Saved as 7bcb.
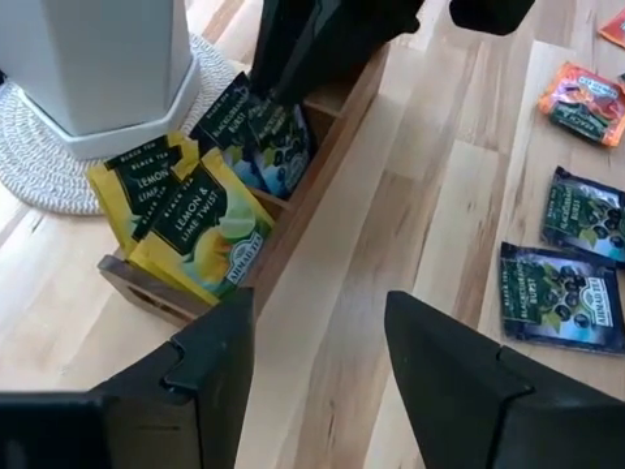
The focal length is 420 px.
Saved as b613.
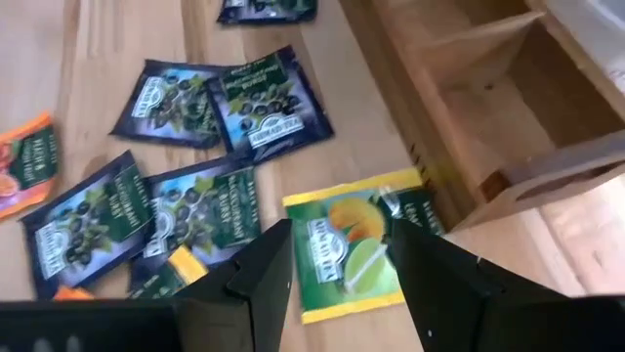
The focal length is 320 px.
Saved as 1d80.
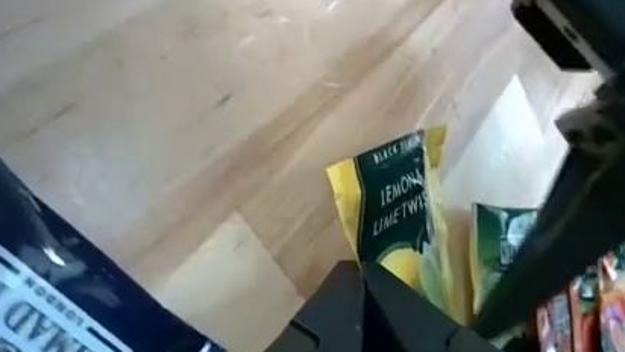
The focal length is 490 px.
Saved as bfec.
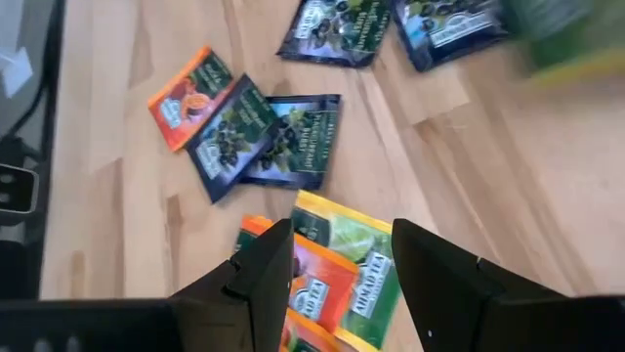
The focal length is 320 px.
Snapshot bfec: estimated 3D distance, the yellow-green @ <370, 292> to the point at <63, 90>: 384 millimeters
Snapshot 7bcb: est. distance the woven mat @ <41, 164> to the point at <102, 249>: 84 millimeters
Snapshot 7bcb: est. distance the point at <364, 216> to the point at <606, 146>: 205 millimeters
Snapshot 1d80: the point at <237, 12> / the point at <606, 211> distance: 109 millimeters
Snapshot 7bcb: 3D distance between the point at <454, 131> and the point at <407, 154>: 46 millimeters
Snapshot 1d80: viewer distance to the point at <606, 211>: 132 millimeters
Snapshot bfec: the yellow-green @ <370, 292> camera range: 162 millimeters
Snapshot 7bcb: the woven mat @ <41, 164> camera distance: 293 millimeters
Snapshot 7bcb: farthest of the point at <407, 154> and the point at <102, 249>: the point at <407, 154>
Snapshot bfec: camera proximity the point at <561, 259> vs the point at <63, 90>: the point at <561, 259>
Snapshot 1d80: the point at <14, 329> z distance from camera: 69 millimeters
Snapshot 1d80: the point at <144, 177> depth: 86 millimeters
